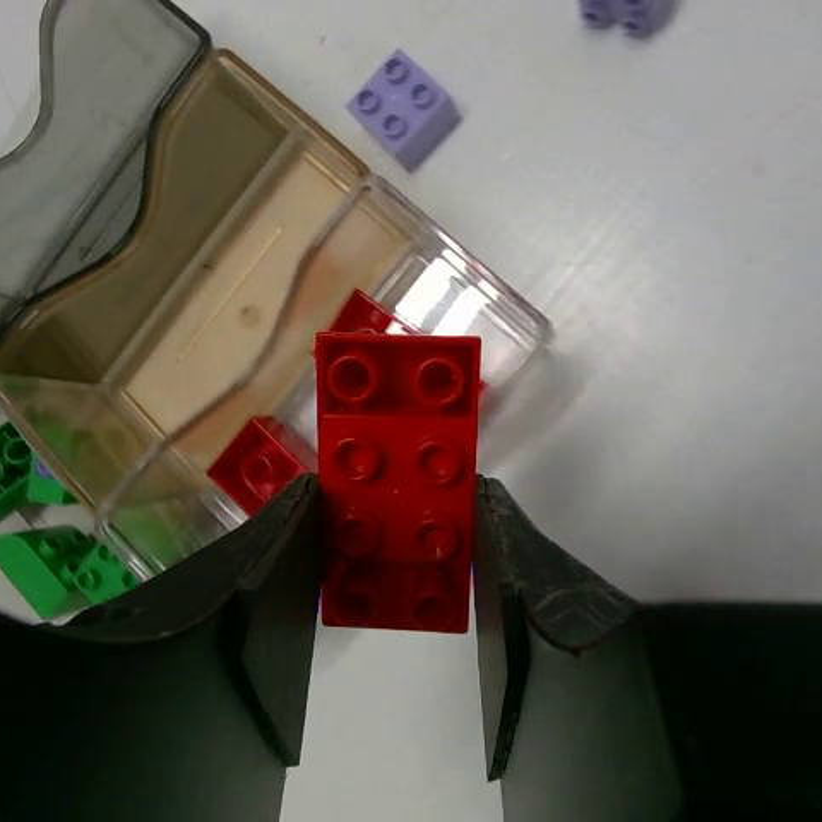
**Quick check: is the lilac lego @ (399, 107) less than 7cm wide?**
Yes.

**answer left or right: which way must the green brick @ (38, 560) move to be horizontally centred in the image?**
Right.

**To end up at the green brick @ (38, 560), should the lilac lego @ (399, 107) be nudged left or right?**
Left.

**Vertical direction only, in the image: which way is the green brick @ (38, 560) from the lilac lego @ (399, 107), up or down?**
Down.

